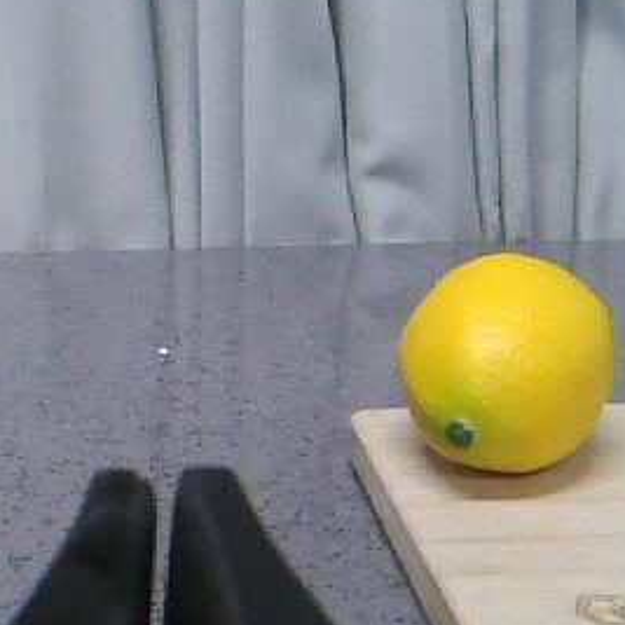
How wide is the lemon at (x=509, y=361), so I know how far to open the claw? about 6.7 cm
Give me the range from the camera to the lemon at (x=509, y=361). about 35.0 cm
